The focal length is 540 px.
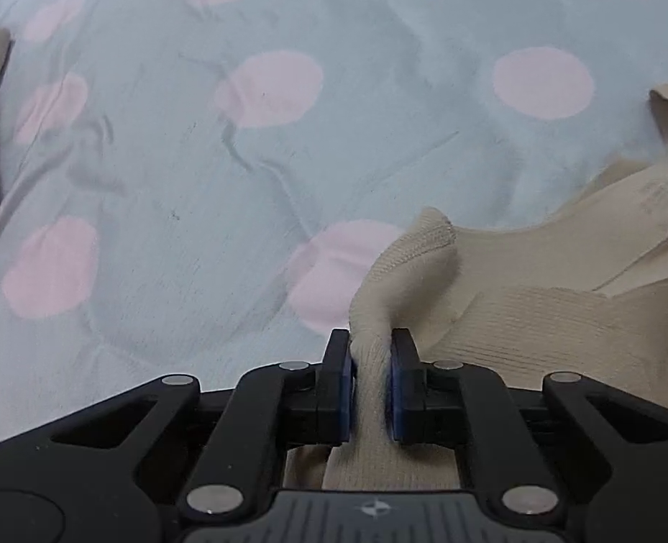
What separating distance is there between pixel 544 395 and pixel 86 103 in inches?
14.35

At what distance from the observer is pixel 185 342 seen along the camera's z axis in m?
0.256

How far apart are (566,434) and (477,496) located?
0.026m

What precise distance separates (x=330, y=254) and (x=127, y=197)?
130 millimetres

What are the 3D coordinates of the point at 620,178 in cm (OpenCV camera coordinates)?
(15.3, -4.7, 25.6)

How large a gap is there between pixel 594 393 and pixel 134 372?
0.725ft

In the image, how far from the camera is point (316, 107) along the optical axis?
317 millimetres

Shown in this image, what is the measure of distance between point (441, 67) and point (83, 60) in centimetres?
28.0

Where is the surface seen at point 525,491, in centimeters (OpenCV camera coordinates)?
(2.4, 2.9, 6.2)

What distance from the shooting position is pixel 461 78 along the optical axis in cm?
31.7

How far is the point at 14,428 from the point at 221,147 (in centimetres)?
20.2

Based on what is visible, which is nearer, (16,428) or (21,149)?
(16,428)

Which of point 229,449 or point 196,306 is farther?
point 196,306

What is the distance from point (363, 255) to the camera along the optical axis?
0.267 metres

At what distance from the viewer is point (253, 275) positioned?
269 mm

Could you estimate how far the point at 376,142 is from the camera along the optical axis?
0.300 meters

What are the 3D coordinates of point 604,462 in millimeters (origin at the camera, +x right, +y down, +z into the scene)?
(37, 28, 65)

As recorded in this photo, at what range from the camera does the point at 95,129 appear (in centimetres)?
33.2

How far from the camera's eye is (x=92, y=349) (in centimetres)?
25.9

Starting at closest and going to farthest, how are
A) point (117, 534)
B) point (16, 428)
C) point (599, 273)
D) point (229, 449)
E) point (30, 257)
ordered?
point (117, 534) < point (229, 449) < point (599, 273) < point (16, 428) < point (30, 257)

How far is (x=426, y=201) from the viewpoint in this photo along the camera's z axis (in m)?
0.278

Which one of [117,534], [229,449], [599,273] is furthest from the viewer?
[599,273]
